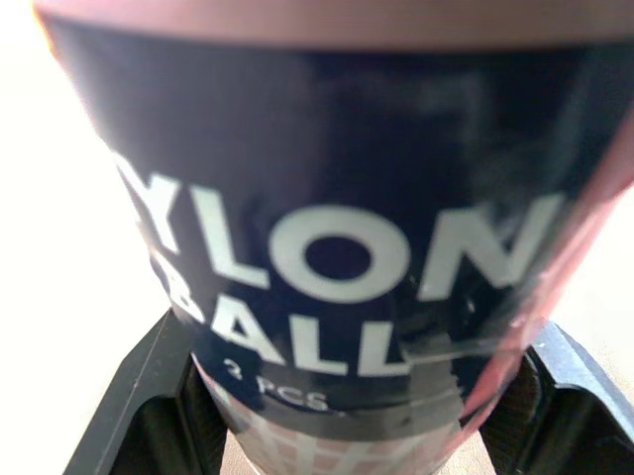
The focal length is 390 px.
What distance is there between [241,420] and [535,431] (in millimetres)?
48

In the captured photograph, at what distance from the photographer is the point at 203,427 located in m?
0.066

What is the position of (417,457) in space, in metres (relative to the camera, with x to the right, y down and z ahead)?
(0.016, 0.037, 0.064)

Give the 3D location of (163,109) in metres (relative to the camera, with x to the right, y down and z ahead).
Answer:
(-0.016, -0.013, 0.039)

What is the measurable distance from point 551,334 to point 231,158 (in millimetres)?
61

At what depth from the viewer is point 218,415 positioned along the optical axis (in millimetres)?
71

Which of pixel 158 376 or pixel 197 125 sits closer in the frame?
pixel 197 125

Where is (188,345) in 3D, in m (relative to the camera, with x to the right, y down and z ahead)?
(-0.022, 0.019, 0.066)

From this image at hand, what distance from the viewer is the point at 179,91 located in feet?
0.123

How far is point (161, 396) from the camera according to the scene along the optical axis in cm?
5.8

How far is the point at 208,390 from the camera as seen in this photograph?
0.217 feet

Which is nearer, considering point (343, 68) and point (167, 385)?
point (343, 68)

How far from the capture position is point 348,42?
32 millimetres

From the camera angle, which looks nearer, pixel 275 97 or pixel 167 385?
pixel 275 97

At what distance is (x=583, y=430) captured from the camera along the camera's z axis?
0.189ft

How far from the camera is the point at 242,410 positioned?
6.1cm

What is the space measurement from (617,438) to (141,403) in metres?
0.068

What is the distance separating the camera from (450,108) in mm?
35

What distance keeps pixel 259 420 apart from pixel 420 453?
0.027 meters
